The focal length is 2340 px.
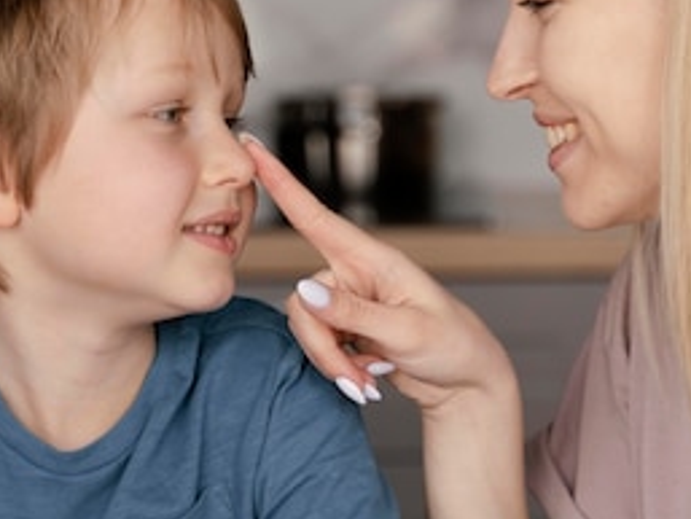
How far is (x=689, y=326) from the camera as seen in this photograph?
1.26 m

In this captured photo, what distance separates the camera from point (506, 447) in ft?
4.48

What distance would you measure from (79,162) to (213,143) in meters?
0.08

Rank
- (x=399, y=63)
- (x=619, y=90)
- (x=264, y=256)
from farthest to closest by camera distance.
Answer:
1. (x=399, y=63)
2. (x=264, y=256)
3. (x=619, y=90)

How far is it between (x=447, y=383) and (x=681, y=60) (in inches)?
9.2

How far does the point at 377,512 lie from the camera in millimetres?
1336

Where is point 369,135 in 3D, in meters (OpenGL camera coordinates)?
(0.03, 0.16, -2.95)

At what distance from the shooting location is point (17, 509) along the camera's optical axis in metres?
1.36

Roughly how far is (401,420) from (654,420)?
133 centimetres

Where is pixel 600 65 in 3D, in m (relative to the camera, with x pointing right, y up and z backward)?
(0.14, 0.11, -1.31)

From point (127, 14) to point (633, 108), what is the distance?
303mm

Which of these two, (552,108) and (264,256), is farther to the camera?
(264,256)

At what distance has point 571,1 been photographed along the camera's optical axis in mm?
1316

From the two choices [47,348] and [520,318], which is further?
[520,318]

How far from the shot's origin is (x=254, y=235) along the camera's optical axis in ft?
8.89

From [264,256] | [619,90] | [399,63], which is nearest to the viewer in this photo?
[619,90]

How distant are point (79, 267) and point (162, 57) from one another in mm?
134

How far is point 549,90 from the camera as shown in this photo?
135 centimetres

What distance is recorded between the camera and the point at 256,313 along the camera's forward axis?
1.50 meters

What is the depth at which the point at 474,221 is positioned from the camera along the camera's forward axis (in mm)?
2835

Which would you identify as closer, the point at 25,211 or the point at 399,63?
the point at 25,211

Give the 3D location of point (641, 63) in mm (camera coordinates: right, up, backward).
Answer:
(166, 110, -1305)

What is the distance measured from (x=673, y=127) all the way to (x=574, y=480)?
0.30 metres
